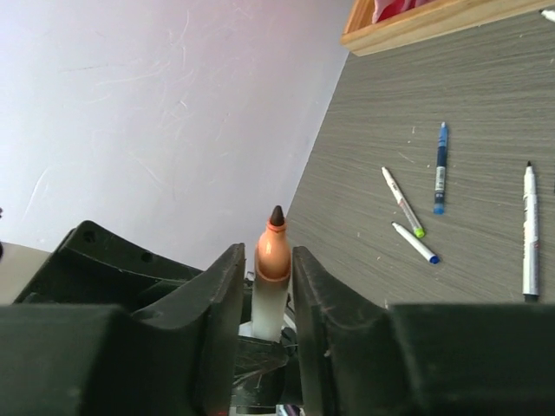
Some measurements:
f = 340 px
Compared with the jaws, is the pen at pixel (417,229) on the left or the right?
Right.

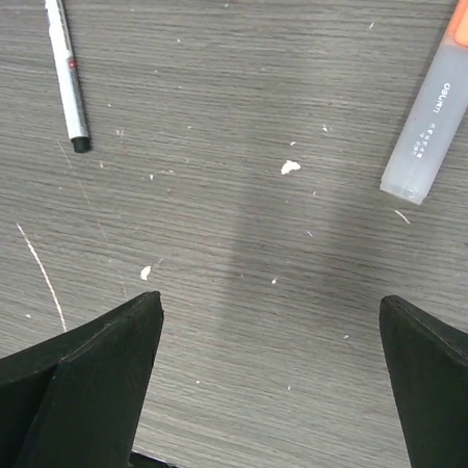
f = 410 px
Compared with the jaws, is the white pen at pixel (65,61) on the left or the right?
Left.

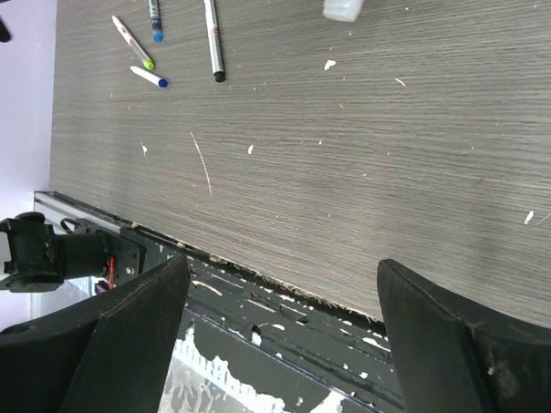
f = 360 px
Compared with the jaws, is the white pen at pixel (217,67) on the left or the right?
Left.

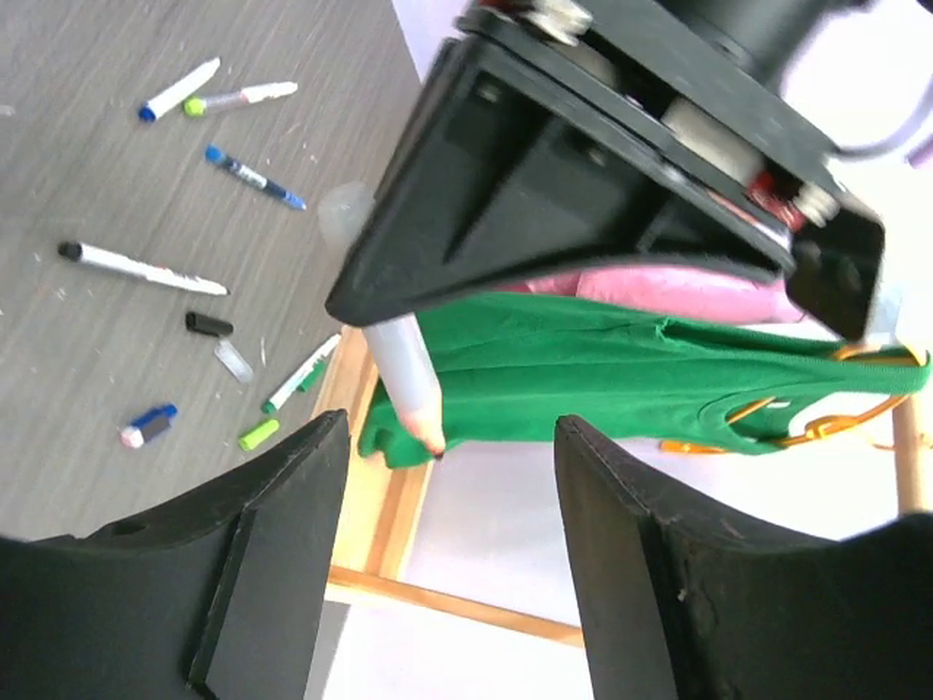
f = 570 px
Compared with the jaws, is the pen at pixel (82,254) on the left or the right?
Left.

